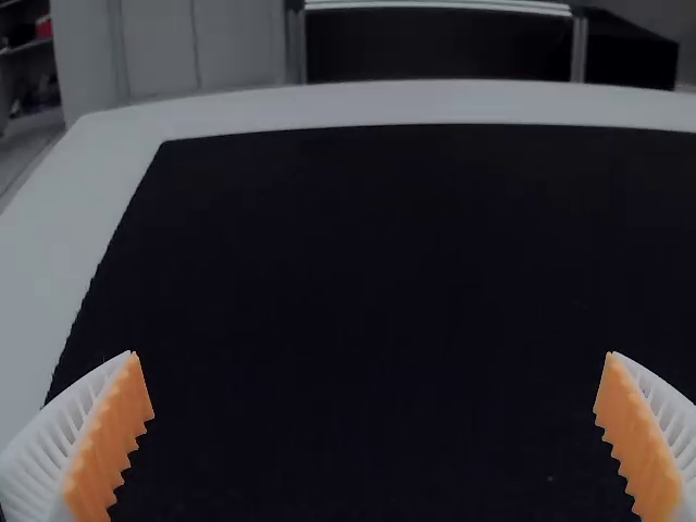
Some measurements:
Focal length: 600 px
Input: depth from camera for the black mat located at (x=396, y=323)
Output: It's about 42.6cm away.
